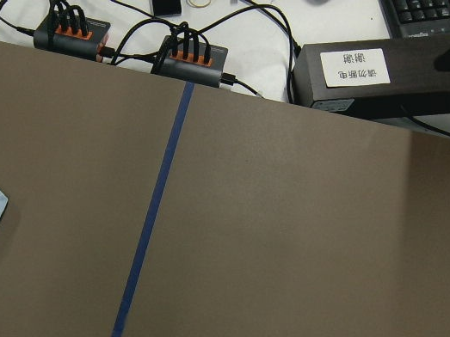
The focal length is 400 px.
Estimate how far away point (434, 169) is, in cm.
42.9
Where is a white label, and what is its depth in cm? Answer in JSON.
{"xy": [348, 68], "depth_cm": 49.8}
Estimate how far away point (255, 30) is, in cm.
59.2
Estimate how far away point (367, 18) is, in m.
0.60
